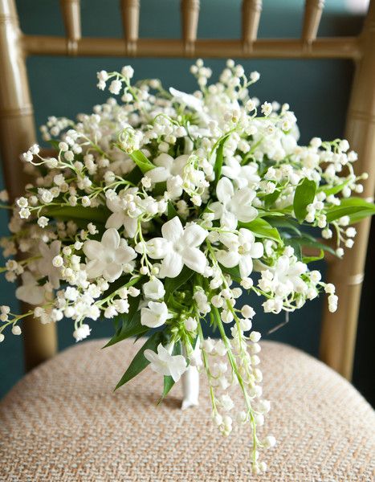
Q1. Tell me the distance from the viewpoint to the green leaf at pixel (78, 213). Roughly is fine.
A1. 706 millimeters

